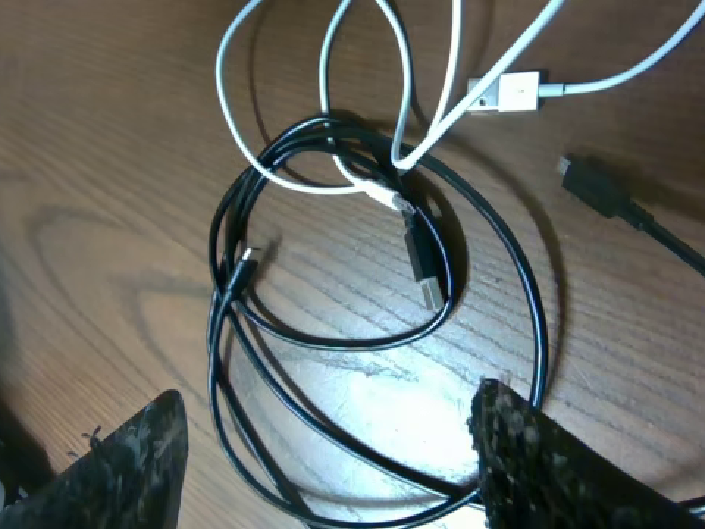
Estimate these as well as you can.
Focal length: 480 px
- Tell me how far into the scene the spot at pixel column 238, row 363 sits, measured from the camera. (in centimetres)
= 25.0
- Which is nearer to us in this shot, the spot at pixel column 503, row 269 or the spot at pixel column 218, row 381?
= spot at pixel column 503, row 269
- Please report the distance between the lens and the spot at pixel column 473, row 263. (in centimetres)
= 19.4
